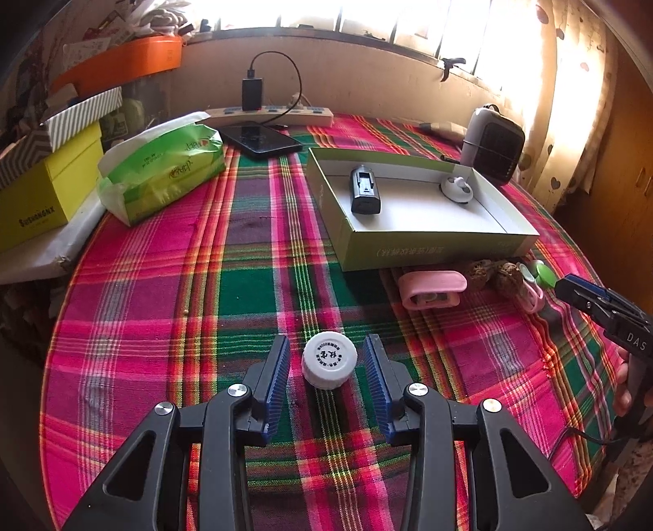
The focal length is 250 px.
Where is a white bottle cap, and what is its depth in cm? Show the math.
Pixel: (329, 356)
Edge pixels: (323, 389), (335, 331)
Size in the image = sqrt((335 - 323)^2 + (389 - 331)^2) = 59 px
Physical size ≈ 3.0 cm
Distance = focal length * physical size / size in the image = 250 * 3.0 / 59 = 12.7 cm
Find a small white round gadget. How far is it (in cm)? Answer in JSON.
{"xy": [456, 188], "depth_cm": 27.4}
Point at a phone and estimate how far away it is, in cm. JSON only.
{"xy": [259, 142], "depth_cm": 30.2}
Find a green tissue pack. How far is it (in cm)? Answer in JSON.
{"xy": [187, 155], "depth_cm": 20.2}
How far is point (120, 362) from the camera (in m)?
0.109
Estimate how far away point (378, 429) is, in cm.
11.2
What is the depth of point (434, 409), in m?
0.066
